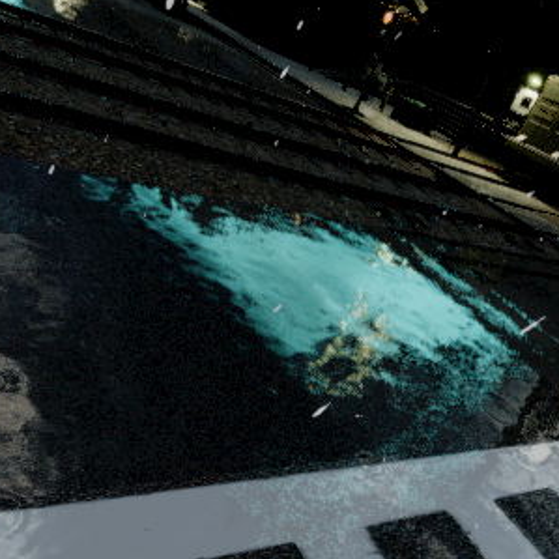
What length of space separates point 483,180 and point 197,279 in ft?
52.7

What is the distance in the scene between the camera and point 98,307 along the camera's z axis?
4805mm

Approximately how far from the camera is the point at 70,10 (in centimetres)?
1753

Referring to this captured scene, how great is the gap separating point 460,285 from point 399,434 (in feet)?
15.8

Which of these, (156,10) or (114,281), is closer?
(114,281)

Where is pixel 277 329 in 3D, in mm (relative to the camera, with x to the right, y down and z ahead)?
(-15, 453, 5698)

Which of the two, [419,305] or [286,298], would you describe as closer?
[286,298]

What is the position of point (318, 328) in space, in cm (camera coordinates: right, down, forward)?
(40, 46, 608)

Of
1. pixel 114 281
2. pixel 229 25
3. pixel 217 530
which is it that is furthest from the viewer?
pixel 229 25

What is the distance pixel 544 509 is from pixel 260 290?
3175 millimetres

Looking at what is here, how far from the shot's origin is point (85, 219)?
6.03 meters

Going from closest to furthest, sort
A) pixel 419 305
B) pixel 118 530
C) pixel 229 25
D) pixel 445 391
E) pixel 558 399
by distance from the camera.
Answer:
pixel 118 530 → pixel 445 391 → pixel 558 399 → pixel 419 305 → pixel 229 25

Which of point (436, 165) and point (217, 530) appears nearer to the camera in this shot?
point (217, 530)

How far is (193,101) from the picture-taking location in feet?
41.9

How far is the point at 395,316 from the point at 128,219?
3280 millimetres

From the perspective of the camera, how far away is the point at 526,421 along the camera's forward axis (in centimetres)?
618

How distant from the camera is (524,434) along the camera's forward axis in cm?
592

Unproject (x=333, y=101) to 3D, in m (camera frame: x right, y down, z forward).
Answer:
(2.04, -6.73, 21.97)

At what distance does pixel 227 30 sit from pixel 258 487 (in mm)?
31771

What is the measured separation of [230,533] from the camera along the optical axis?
347 centimetres

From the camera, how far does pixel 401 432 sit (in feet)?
16.6

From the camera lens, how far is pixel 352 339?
617 centimetres

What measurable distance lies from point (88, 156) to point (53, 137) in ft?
1.59
